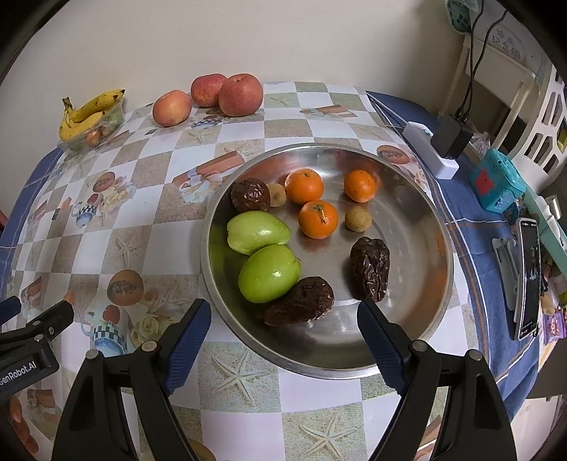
<question>Does the dark date at (301, 301) measure less than 60mm from side to side? Write 1 for yes and 0 for no.</question>
<answer>1</answer>
<question>Determine the length of the dark date at (301, 301). Measure in mm.</question>
<answer>My estimate is 50mm.</answer>
<question>Depth of the dark date at (301, 301) from the viewer, in mm?</question>
<answer>151mm.</answer>
<question>Which is the more faraway one, the table at (248, 401) or the steel bowl at (418, 309)?</question>
<answer>The steel bowl.</answer>
<question>How much distance lies between the steel bowl at (418, 309) and the table at (248, 401), point to point, in mm?</question>
<answer>Close to 163mm.</answer>
